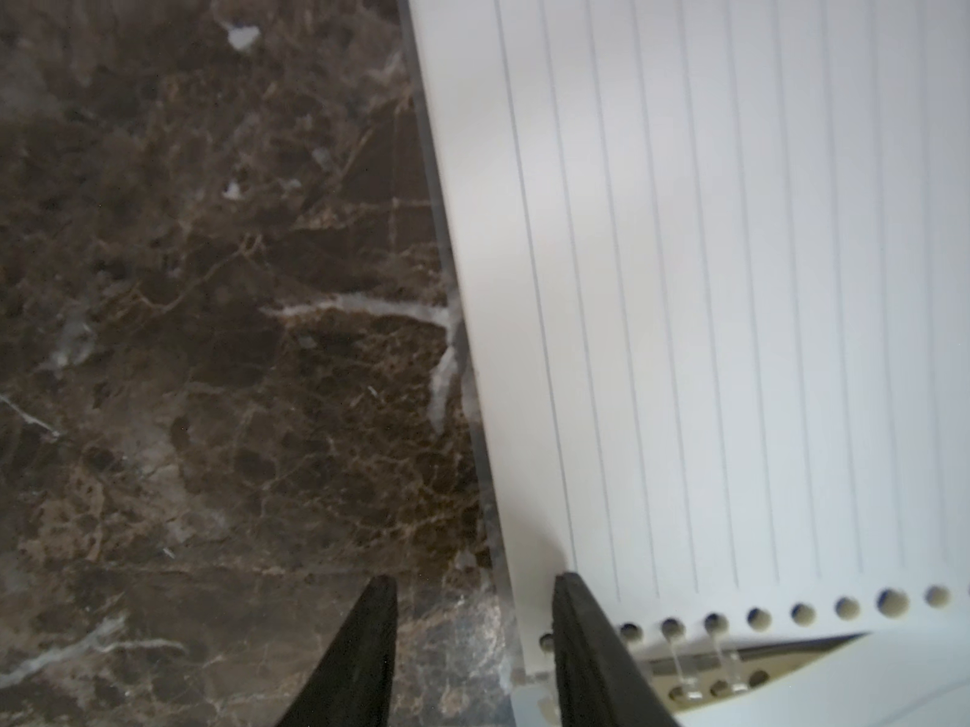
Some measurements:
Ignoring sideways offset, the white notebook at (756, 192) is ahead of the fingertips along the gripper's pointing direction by 28 mm.
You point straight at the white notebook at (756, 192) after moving 58 mm to the right and 80 mm up.
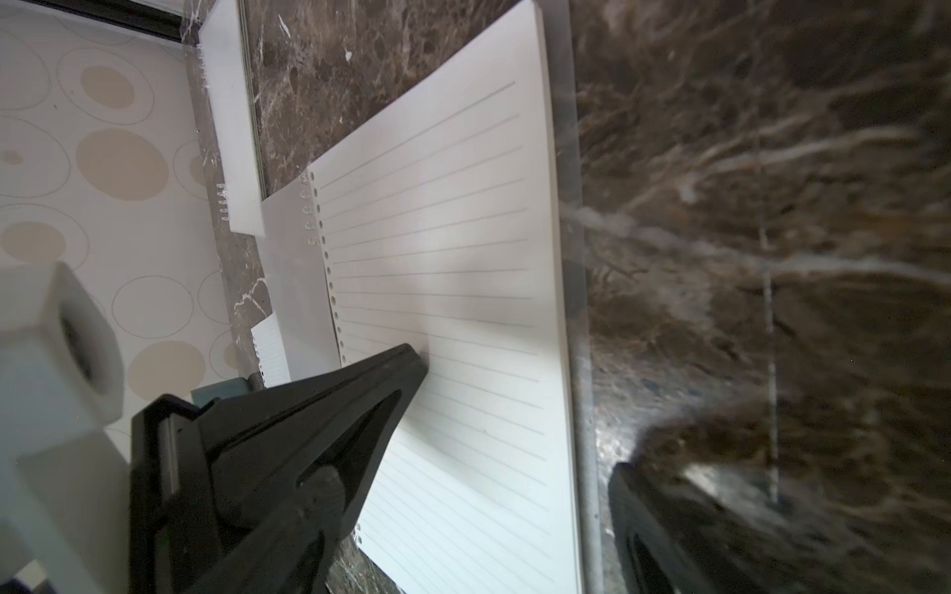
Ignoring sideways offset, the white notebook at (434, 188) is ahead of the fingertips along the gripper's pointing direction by 82 mm.
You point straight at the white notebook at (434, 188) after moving 18 mm to the left and 62 mm up.
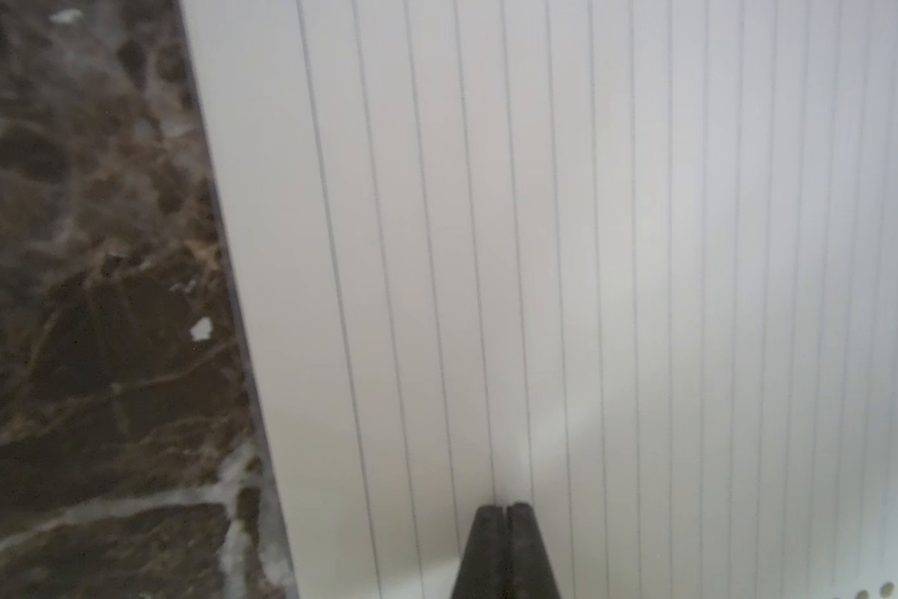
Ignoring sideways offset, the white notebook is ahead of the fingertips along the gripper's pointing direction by 30 mm.
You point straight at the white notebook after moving 36 mm to the right and 65 mm up.
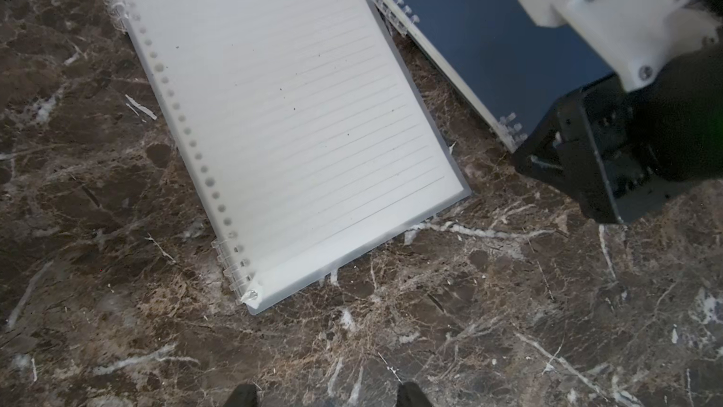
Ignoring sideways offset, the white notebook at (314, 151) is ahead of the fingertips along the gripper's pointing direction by 174 mm.
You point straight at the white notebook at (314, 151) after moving 8 mm to the left and 23 mm up.
